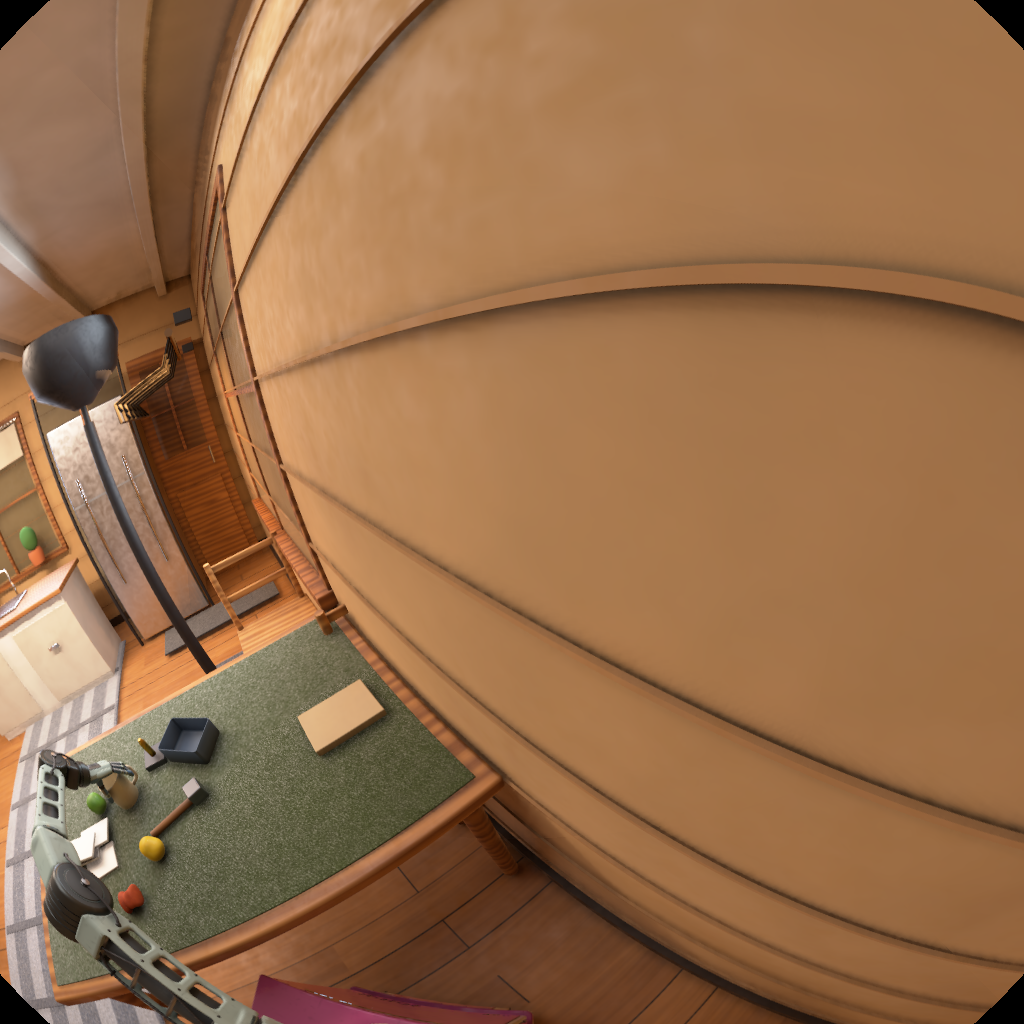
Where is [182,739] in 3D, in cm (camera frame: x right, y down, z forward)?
(-92.4, 63.8, 78.2)

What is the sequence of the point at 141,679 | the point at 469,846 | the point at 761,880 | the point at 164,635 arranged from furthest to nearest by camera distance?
the point at 164,635, the point at 141,679, the point at 469,846, the point at 761,880

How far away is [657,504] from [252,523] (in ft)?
14.113

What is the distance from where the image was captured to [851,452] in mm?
130

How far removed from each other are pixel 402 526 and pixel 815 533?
0.464 m

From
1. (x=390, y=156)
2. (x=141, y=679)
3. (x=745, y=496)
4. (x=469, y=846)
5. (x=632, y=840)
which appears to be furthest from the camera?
(x=141, y=679)

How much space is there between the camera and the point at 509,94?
0.508 ft

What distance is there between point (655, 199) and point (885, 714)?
29.0 centimetres

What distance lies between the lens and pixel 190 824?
557 millimetres

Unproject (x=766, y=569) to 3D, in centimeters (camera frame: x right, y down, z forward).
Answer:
(12.9, 2.9, 18.3)

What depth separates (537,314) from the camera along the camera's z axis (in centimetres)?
22.5

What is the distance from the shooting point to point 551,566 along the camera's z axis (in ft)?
1.049

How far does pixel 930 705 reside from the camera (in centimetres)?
12.0

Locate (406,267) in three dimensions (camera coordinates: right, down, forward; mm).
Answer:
(-87, -202, 295)

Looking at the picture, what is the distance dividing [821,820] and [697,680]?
175 mm

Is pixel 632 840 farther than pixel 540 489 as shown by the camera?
Yes

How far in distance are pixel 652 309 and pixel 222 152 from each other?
1.370 m

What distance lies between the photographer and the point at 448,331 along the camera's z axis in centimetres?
29.2

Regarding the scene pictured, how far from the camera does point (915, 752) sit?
128 millimetres

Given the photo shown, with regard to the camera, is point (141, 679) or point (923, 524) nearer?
point (923, 524)

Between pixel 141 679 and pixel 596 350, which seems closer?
pixel 596 350

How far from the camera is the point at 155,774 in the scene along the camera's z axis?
663mm

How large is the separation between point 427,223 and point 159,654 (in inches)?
141.81
